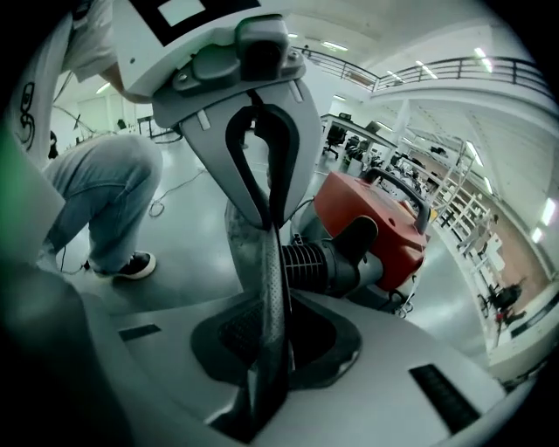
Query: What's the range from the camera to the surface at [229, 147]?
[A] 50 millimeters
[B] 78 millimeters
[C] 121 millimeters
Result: B
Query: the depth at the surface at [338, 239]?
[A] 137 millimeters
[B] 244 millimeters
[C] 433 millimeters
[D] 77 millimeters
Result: A
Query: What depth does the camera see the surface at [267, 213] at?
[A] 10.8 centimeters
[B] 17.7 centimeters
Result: A
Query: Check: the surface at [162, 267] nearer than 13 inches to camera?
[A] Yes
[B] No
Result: B
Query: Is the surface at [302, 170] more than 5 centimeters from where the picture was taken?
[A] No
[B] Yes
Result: B
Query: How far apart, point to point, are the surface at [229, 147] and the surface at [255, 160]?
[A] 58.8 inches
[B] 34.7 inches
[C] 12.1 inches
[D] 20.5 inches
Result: A
